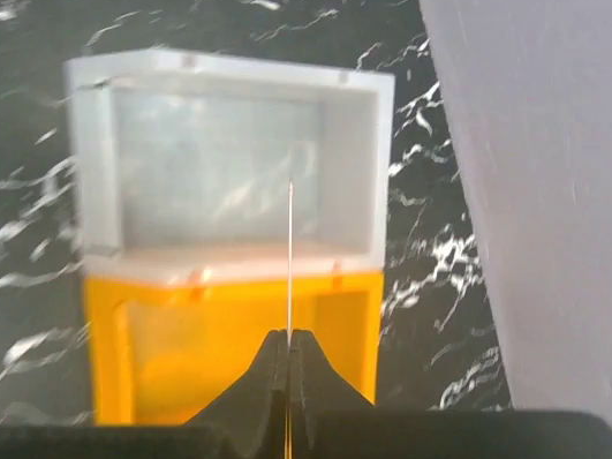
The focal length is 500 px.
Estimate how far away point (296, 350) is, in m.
0.12
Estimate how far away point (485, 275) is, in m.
0.47
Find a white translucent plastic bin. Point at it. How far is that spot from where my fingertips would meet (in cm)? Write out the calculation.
Where the fingertips would meet: at (290, 339), depth ≈ 14.9 cm
White translucent plastic bin: at (199, 128), depth ≈ 33.2 cm
Forward = object depth - fingertip depth = 33.2 - 14.9 = 18.3 cm
Right of the fingertips ≈ -6.3 cm
Down from the fingertips ≈ -11.6 cm
Straight-line distance = √(forward² + right² + down²) = √(18.3² + (-6.3)² + (-11.6)²) = 22.6 cm
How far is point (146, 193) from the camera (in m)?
0.33
